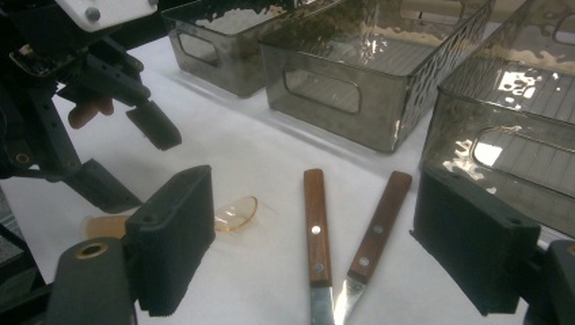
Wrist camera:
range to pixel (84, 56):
18.7 centimetres
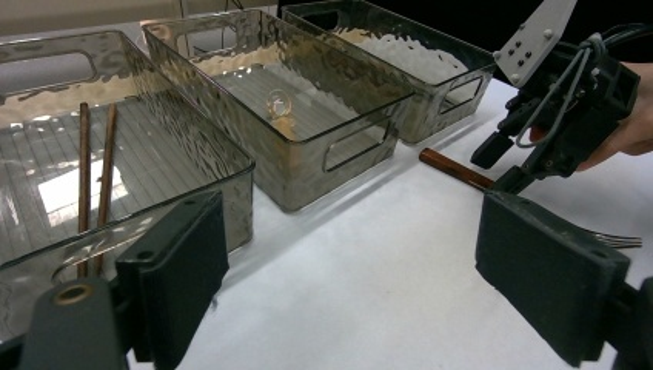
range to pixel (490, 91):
51.4 centimetres
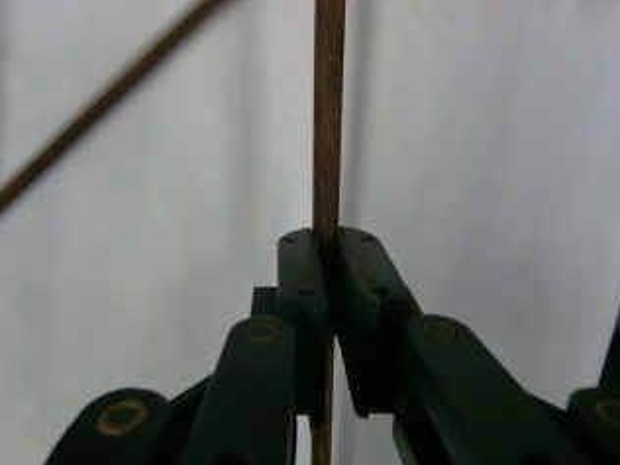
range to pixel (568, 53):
13.8 centimetres
